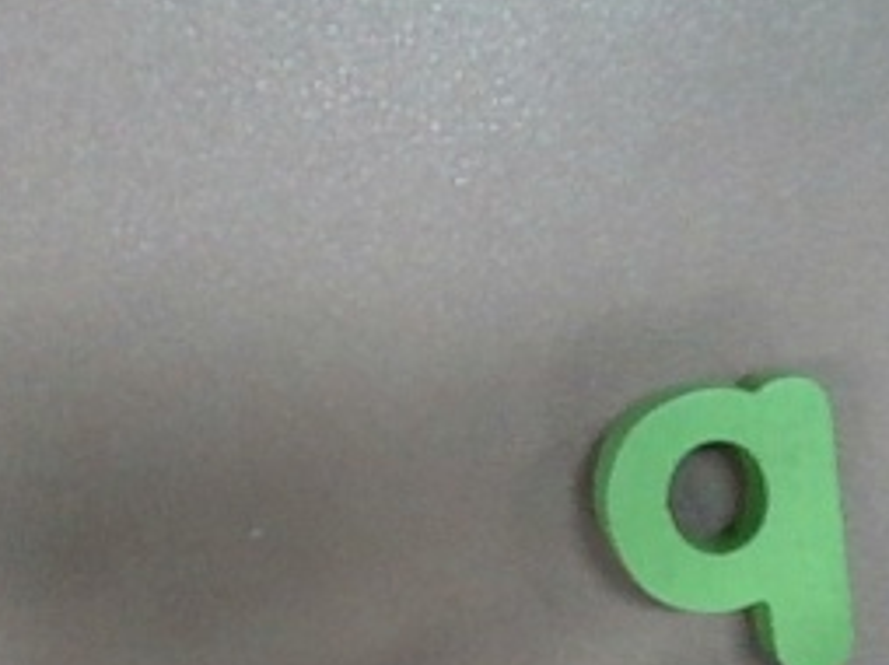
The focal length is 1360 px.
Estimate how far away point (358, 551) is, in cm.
14.8
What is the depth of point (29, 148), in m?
0.140
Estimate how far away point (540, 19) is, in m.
0.138
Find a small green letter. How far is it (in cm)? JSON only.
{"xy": [771, 565], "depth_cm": 14.0}
